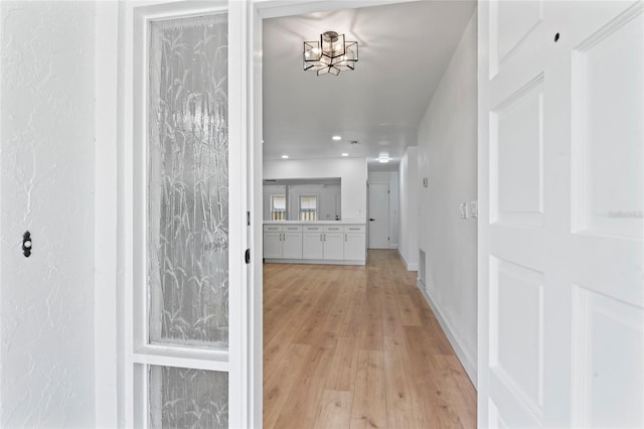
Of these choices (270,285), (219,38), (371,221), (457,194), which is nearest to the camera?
(219,38)

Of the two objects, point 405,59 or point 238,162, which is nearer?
point 238,162

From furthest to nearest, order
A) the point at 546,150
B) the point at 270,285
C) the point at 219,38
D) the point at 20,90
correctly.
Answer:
the point at 270,285
the point at 219,38
the point at 20,90
the point at 546,150

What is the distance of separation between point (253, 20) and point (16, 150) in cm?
83

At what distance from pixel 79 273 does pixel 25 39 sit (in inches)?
28.4

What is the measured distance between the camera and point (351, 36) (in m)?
2.16

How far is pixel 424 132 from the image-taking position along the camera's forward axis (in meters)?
3.85

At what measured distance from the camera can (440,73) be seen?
2725 mm

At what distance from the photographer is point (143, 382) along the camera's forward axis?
1.20m

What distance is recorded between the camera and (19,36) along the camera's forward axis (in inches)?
34.2

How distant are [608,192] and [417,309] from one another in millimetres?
3105

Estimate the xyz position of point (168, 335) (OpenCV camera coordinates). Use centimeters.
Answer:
(-60, 47, 121)

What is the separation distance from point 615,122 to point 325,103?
3.22m

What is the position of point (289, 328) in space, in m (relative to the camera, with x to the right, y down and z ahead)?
(-0.30, 1.05, 2.87)

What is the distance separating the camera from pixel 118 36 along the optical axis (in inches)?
44.4

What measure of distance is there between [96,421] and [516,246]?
5.04 ft

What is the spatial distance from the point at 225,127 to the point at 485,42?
3.01 ft

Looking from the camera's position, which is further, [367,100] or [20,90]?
[367,100]

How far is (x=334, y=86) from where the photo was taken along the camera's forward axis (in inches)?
120

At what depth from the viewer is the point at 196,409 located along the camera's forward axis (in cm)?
119

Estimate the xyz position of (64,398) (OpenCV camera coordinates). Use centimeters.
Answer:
(-85, 61, 103)

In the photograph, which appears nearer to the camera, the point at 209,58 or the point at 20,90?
the point at 20,90

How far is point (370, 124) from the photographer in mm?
4328
